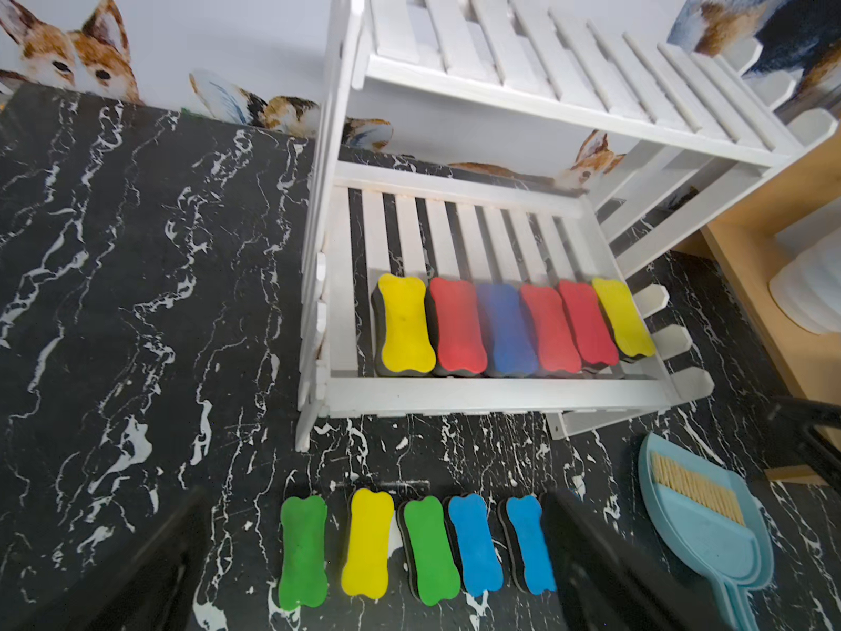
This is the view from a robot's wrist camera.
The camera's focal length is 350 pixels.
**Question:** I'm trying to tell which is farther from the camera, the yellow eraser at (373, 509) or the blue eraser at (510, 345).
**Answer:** yellow eraser

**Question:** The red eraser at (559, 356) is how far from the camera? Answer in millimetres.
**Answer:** 260

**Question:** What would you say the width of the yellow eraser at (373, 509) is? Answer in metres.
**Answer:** 0.033

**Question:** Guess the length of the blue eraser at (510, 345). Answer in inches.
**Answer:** 2.7

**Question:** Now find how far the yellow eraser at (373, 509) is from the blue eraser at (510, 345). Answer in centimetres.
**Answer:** 17.8

